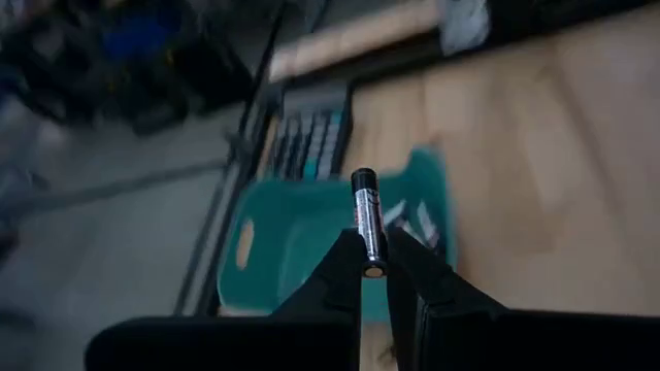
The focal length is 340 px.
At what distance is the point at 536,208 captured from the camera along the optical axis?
292 mm

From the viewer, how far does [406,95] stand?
1.444ft

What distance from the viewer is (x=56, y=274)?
2.15m

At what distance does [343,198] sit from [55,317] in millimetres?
2344

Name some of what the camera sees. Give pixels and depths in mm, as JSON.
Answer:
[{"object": "single dark battery", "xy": [365, 210], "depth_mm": 114}]

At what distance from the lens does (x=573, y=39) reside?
37.1 centimetres

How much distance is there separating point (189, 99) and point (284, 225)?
228.5 centimetres

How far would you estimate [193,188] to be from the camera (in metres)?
2.01

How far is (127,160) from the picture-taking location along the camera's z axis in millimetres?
2600

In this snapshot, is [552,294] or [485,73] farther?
[485,73]

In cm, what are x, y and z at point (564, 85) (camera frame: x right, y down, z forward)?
(24.3, -10.8, 34.6)

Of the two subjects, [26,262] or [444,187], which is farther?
[26,262]

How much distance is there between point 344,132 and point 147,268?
1.76 meters

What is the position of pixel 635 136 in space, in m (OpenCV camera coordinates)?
(0.265, -0.045, 0.288)

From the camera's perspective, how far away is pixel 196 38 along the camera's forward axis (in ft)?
6.43

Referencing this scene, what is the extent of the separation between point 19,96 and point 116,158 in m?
1.16

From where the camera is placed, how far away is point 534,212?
0.29m

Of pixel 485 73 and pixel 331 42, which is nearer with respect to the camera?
pixel 485 73
